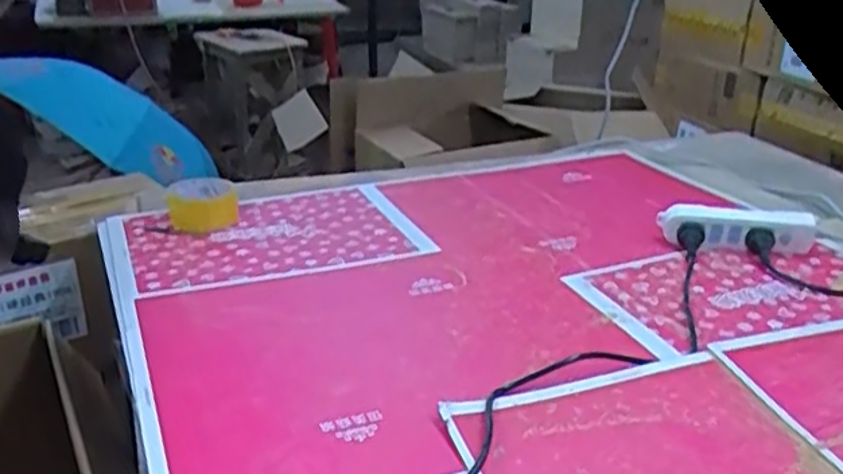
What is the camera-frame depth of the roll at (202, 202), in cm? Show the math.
Edges: (166, 205), (238, 205)
Actual span parallel to the image plane ≈ 10.6 cm
Apparent span = 238 - 166 = 72 px
Focal length ≈ 780 px
Distance from the camera = focal length × actual span / apparent span = 780 × 10.6 / 72 = 114.8 cm
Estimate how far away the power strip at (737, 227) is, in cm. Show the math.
Edges: (657, 223), (815, 235)
Actual span parallel to the image plane ≈ 22.1 cm
Apparent span = √((815 - 657)² + (235 - 223)²) = 158 px
Distance from the camera = focal length × actual span / apparent span = 780 × 22.1 / 158 = 109.1 cm
